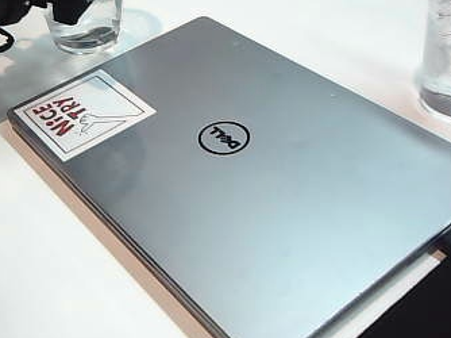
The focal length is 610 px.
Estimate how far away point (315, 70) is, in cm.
57.1
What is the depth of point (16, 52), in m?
0.651
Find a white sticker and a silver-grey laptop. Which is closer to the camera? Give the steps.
White sticker: pixel (95, 106), depth ~ 53.3 cm
Silver-grey laptop: pixel (269, 192), depth ~ 43.4 cm
Comparison: 43.4 < 53.3
Closer: silver-grey laptop
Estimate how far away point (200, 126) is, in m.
0.496
